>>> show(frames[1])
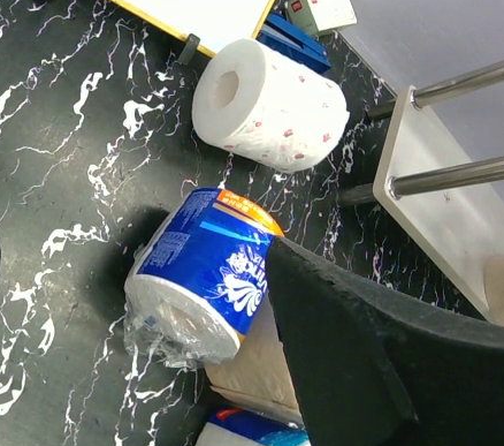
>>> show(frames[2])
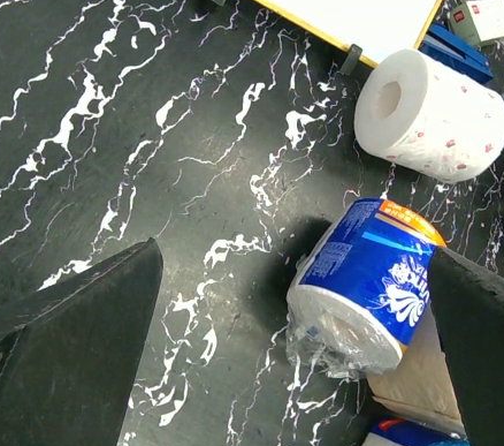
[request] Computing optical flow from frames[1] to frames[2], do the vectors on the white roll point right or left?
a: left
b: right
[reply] b
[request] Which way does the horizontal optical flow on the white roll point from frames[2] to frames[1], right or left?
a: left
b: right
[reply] a
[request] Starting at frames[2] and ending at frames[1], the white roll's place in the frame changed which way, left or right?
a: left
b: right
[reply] a
